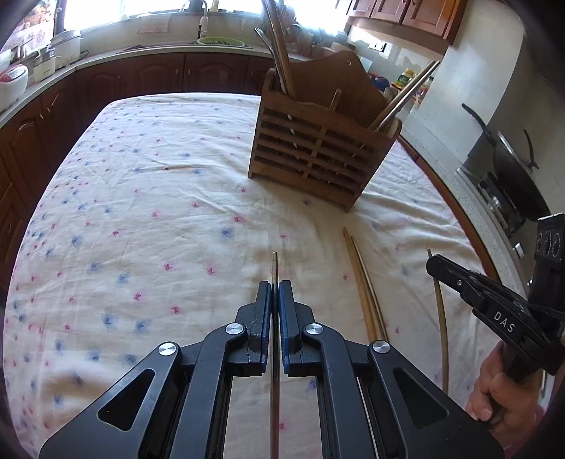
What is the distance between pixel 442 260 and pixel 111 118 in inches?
22.23

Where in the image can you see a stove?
(499, 199)

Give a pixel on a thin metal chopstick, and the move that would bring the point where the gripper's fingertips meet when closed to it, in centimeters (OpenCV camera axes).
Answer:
(274, 268), offset (0.3, -0.1, 6.9)

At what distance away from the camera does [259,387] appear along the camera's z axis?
0.436ft

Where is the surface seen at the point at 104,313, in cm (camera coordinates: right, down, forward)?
(-13.8, 6.8, 13.2)

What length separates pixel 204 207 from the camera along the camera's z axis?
223 mm

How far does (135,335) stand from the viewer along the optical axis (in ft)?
0.431

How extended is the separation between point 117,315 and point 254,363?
0.139 meters

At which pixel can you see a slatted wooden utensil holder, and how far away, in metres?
(318, 148), 0.221 metres

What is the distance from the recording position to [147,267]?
0.168 meters

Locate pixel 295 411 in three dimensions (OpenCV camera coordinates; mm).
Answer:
(18, 138, 125)

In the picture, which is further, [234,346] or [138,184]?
[138,184]

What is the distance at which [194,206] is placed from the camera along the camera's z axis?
0.726 ft

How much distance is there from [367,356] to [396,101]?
0.842 ft

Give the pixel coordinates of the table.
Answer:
(141, 177)

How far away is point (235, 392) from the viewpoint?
0.126 metres

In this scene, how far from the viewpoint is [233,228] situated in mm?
216

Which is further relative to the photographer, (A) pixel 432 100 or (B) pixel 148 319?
(A) pixel 432 100

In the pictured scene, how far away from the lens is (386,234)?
0.881ft
